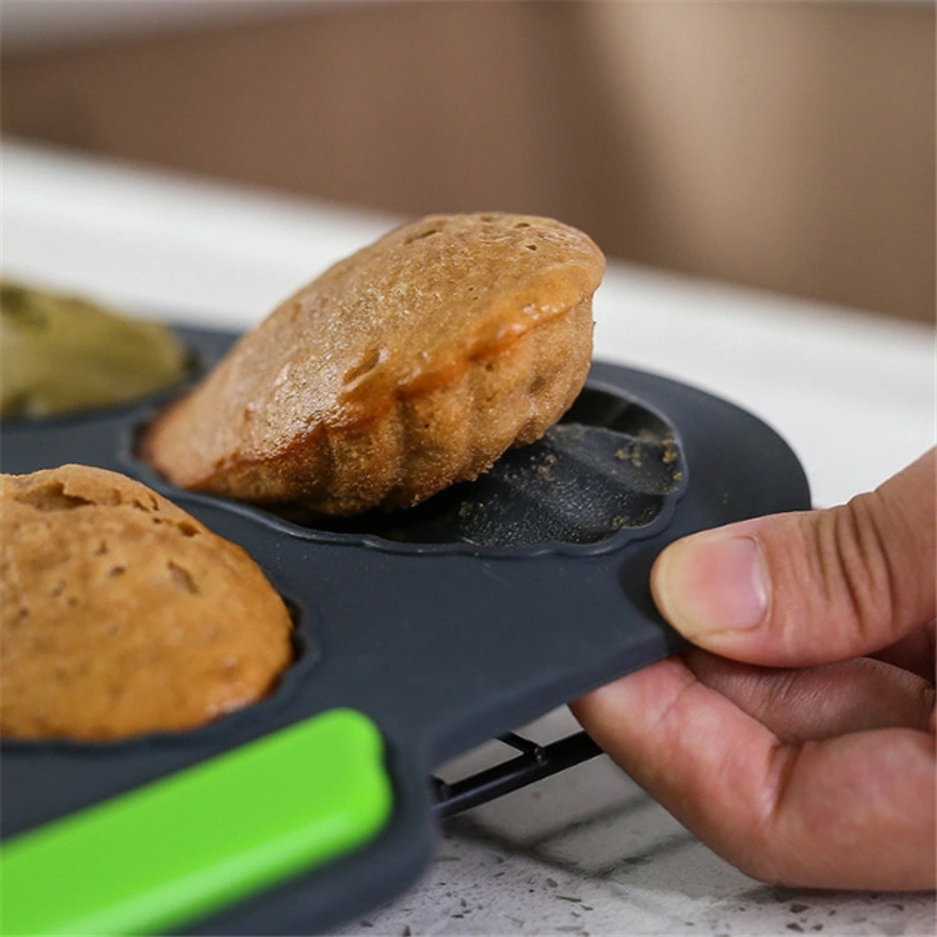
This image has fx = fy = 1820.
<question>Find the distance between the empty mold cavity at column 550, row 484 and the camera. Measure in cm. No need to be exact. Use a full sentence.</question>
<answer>The camera's distance to the empty mold cavity at column 550, row 484 comes out to 26 cm.</answer>
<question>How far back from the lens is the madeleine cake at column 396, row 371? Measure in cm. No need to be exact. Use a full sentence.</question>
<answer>The madeleine cake at column 396, row 371 has a depth from the camera of 24 cm.</answer>
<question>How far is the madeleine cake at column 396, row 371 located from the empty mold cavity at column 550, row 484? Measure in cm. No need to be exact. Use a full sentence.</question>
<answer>The distance separating the madeleine cake at column 396, row 371 and the empty mold cavity at column 550, row 484 is roughly 3 cm.</answer>
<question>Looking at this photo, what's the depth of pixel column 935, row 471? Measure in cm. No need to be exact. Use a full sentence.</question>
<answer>The picture puts pixel column 935, row 471 at a depth of 23 cm.</answer>
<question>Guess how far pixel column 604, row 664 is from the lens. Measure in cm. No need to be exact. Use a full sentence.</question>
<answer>Measured from the camera, pixel column 604, row 664 is 22 cm away.</answer>
